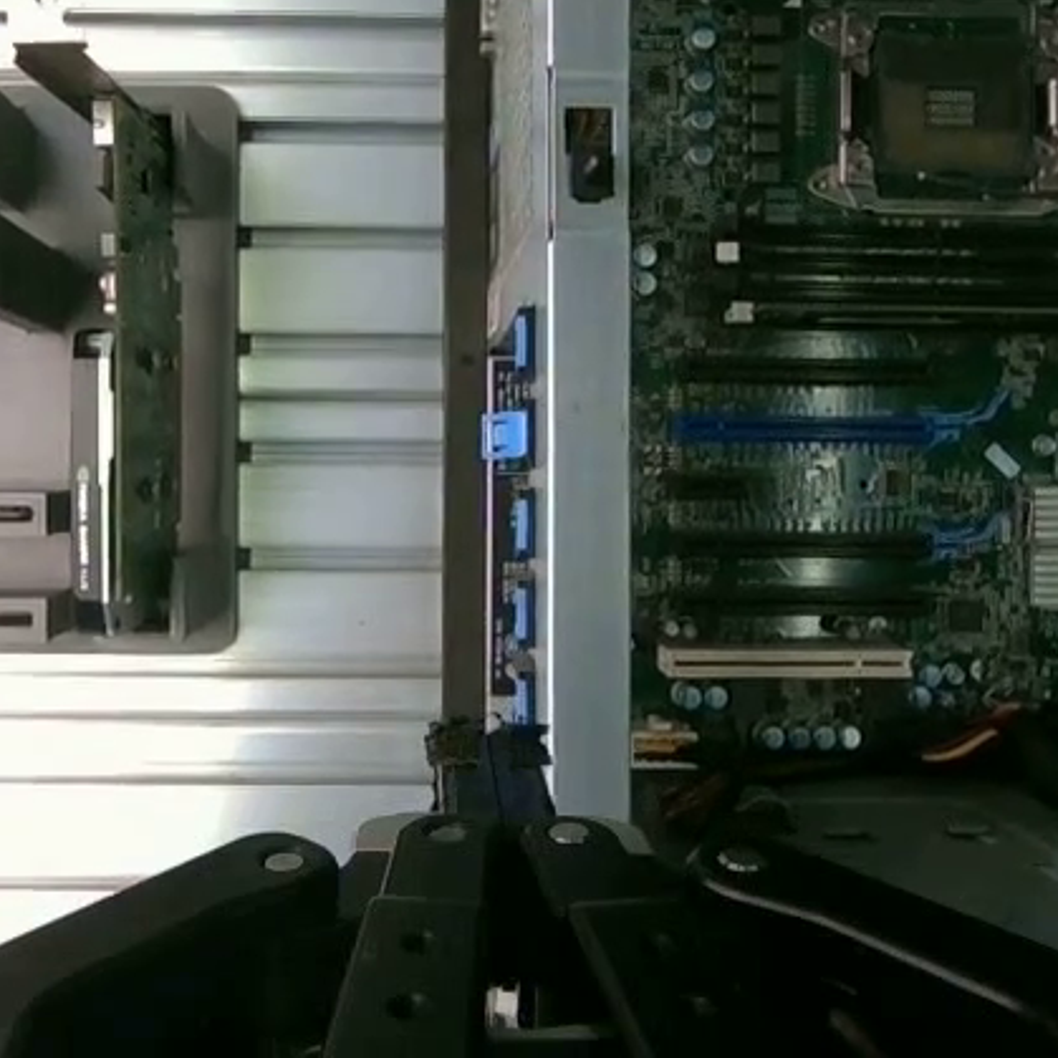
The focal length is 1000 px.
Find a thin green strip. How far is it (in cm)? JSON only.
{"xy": [142, 349], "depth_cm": 30.6}
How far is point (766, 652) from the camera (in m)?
0.341
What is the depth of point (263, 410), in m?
0.369
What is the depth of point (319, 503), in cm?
36.9
